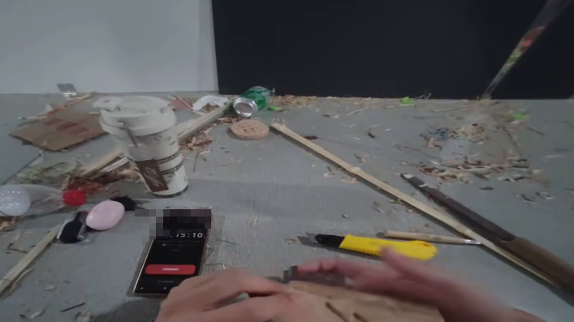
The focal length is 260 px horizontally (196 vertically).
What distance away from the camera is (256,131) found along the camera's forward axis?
61.2 cm

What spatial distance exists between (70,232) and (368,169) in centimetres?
51.2

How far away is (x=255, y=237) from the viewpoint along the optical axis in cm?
34.3

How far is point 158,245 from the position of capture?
302 millimetres

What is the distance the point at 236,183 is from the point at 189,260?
0.205m

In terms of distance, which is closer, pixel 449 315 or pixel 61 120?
pixel 449 315

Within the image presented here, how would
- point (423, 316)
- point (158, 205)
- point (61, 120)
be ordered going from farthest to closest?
point (61, 120) → point (158, 205) → point (423, 316)

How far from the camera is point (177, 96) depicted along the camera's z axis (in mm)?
780

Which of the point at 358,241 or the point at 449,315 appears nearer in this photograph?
the point at 449,315

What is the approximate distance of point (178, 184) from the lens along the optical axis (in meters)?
0.391

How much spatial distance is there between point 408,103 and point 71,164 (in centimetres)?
85.7

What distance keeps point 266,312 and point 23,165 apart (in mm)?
602

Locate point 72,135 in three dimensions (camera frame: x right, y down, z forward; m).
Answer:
(-0.480, -0.079, 0.549)

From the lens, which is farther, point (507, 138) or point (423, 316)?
point (507, 138)

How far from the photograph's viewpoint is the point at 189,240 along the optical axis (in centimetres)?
31.3

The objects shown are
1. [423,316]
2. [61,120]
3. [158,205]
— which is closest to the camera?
[423,316]

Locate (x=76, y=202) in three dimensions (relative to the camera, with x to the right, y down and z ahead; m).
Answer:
(-0.317, 0.078, 0.338)

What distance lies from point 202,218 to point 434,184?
1.353 feet

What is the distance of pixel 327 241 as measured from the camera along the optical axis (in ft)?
1.130

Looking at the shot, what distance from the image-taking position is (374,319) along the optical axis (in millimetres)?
160

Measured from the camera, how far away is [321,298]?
0.588 ft

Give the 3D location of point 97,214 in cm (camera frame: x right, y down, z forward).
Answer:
(-27.7, 9.9, 32.7)

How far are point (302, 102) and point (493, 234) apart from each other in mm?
600
